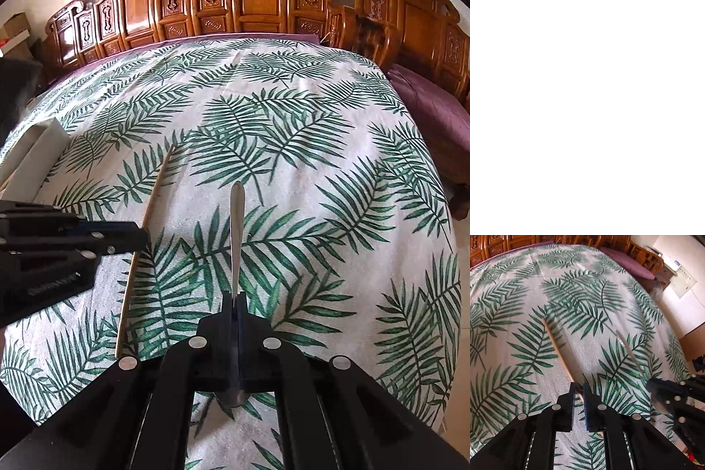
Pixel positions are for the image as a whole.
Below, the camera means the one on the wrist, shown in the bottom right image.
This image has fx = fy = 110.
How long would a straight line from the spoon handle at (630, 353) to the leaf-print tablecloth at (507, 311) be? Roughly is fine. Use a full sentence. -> The Euclidean distance from the spoon handle at (630, 353) to the leaf-print tablecloth at (507, 311) measures 21 cm.
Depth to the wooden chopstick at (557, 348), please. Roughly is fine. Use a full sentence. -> Measured from the camera, the wooden chopstick at (557, 348) is 14 cm away.
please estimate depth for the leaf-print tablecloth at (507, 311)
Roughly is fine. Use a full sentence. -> The leaf-print tablecloth at (507, 311) is at a depth of 14 cm.
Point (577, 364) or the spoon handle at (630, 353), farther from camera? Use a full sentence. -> Comparing how far point (577, 364) and the spoon handle at (630, 353) are from the camera, the farther is the spoon handle at (630, 353).
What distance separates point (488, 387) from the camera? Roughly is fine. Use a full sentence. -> The range from the camera to point (488, 387) is 10 cm.
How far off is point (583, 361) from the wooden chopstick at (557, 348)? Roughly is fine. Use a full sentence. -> The 3D distance between the wooden chopstick at (557, 348) and point (583, 361) comes to 4 cm.
